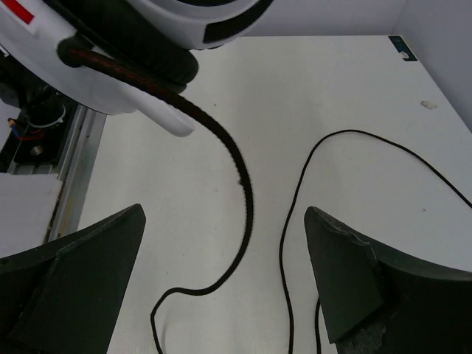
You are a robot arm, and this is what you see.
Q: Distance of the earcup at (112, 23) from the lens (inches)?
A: roughly 4.1 inches
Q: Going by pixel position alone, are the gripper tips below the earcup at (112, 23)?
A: yes
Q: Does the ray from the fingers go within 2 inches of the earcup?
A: no
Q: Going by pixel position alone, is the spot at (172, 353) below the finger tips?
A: yes
